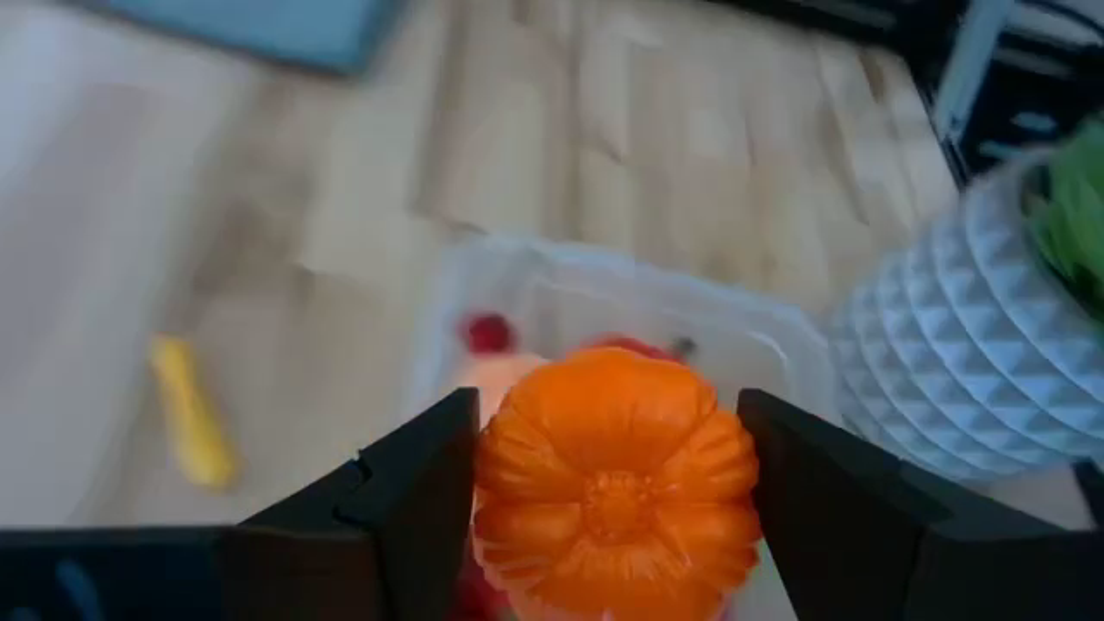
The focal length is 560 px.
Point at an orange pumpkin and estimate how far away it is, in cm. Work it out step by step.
Pixel: (618, 466)
Edge pixels: (476, 484), (754, 484)
Size in pixels = 754 − 476 = 278 px
Actual size ≈ 4.5 cm
Depth = focal length × actual size ÷ size in pixels = 560 × 4.5 ÷ 278 = 9.1 cm
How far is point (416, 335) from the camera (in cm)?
27.2
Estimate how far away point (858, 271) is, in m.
0.367
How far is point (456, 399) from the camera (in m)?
0.099
